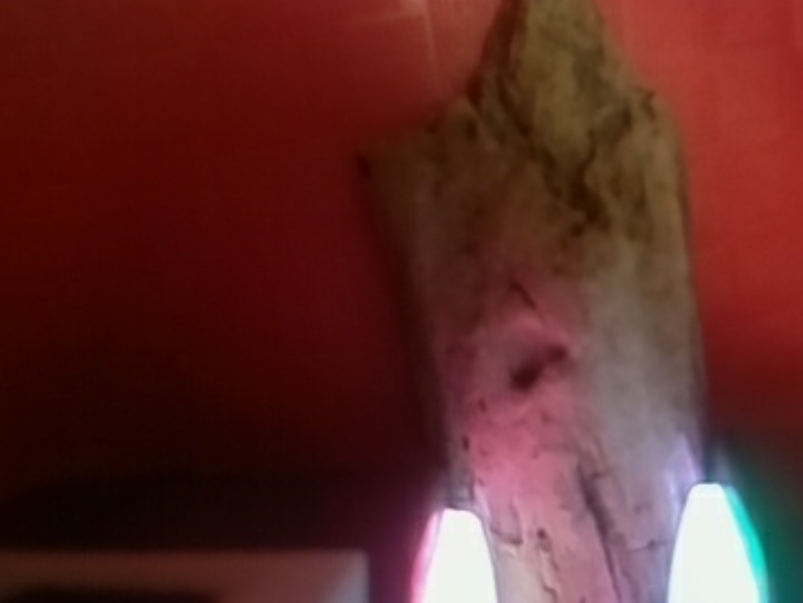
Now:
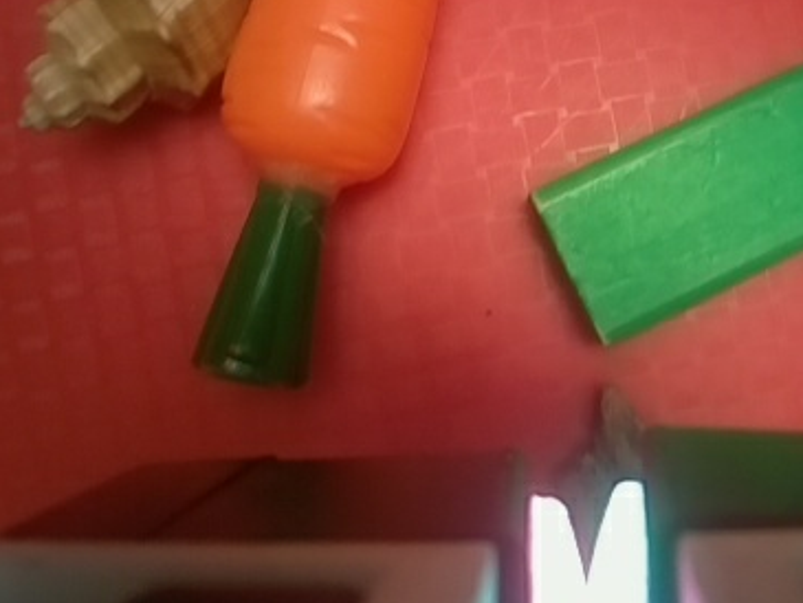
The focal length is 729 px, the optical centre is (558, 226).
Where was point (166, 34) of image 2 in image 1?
out of view
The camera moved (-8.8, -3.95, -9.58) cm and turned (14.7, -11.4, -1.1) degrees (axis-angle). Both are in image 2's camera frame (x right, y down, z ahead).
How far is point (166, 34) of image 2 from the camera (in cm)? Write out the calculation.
Match in image 1: out of view, so can't triangulate
Estimated depth ≈ 10.5 cm
